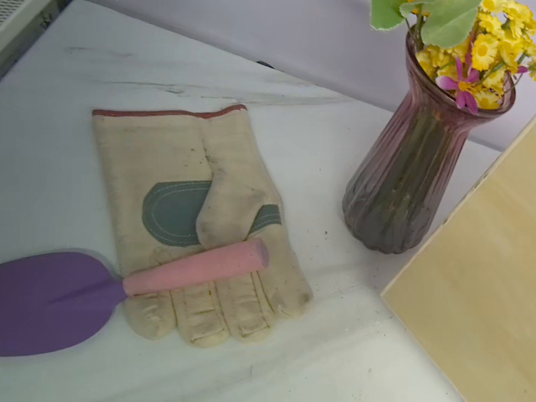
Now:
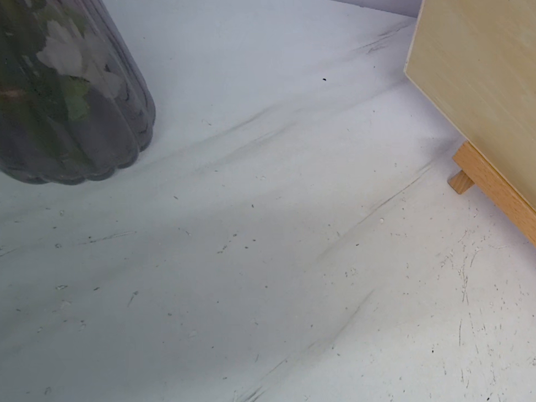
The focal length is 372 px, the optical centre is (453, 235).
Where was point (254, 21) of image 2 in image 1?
[468, 165]
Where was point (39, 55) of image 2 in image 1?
[424, 199]
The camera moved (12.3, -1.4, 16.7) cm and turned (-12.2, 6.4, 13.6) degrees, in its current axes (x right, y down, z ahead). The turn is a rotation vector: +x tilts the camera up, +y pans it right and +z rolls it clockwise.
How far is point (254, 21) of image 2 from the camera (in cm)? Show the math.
In image 1: (468, 165)
Lens distortion: small, but non-square pixels can throw off triangulation
Depth ~ 37.5 cm
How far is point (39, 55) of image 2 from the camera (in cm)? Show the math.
In image 1: (424, 199)
Lens distortion: small, but non-square pixels can throw off triangulation
Depth ~ 18.7 cm
